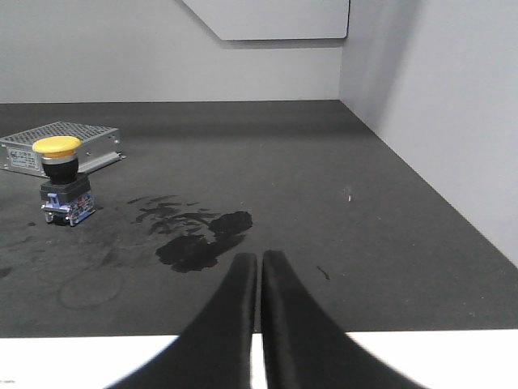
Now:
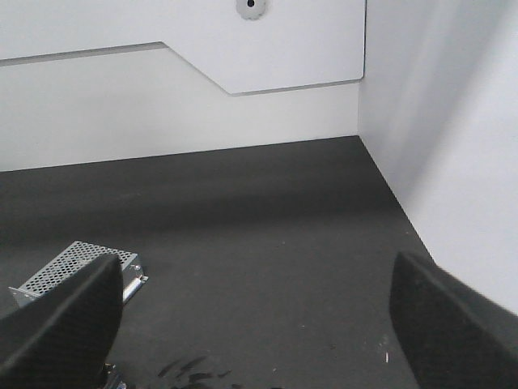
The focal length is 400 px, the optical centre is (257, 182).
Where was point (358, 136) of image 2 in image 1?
[339, 100]
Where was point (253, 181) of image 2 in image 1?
[237, 117]
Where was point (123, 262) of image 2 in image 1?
[102, 132]
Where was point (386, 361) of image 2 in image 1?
[348, 200]
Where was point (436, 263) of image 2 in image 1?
[403, 158]
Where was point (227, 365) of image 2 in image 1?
[196, 200]
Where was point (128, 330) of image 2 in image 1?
[101, 181]
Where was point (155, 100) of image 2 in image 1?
[151, 43]
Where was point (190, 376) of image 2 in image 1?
[159, 204]
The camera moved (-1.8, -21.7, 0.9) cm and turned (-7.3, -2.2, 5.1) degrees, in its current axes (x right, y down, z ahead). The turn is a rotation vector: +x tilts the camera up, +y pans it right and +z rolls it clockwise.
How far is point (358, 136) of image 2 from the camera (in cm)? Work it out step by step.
Same point in image 1: (339, 100)
Lens distortion: small
Without the rotation = (339, 100) rotated by (7.3, 2.2, -5.1) degrees = (348, 36)
Disparity in y = 36 − 136 = -100 px
Pixels from centre = 36 − 182 = -146 px
Depth = (focal length × move down − pixels from centre × move ahead) / disparity = (400 × (-21.7) − (-146) × 0.9) / (-100) = (-8680 − (-131.4)) / (-100) = -8548.6 / (-100) = 85.5 cm
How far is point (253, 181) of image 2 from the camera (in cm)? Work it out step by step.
Same point in image 1: (237, 117)
Lens distortion: small
Without the rotation = (237, 117) rotated by (7.3, 2.2, -5.1) degrees = (244, 65)
Disparity in y = 65 − 181 = -116 px
Pixels from centre = 65 − 182 = -117 px
Depth = (focal length × move down − pixels from centre × move ahead) / disparity = (400 × (-21.7) − (-117) × 0.9) / (-116) = (-8680 − (-105.3)) / (-116) = -8574.7 / (-116) = 73.9 cm
